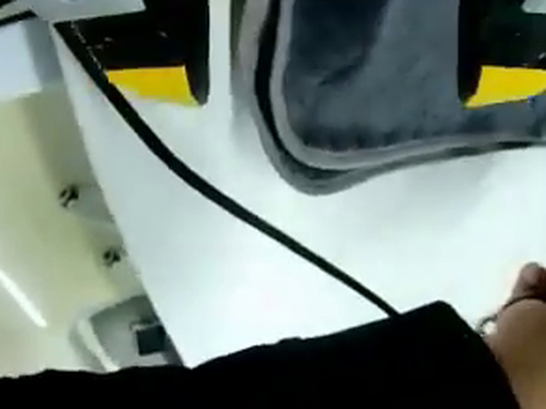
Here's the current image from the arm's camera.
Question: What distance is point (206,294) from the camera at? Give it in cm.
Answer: 28.6 centimetres.

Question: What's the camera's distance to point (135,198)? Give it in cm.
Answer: 19.3 centimetres.

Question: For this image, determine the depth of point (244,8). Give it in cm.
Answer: 13.7 centimetres.

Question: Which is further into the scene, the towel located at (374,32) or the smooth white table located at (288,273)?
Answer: The smooth white table.

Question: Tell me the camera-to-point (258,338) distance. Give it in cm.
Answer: 39.1 centimetres.

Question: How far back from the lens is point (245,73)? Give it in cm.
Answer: 15.9 centimetres.

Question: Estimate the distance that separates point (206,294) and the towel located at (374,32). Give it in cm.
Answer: 21.0 centimetres.

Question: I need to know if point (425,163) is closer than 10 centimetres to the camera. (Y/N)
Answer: N.

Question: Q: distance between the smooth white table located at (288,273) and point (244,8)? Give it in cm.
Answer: 21.2 centimetres.

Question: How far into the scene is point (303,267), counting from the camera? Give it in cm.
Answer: 30.7 centimetres.

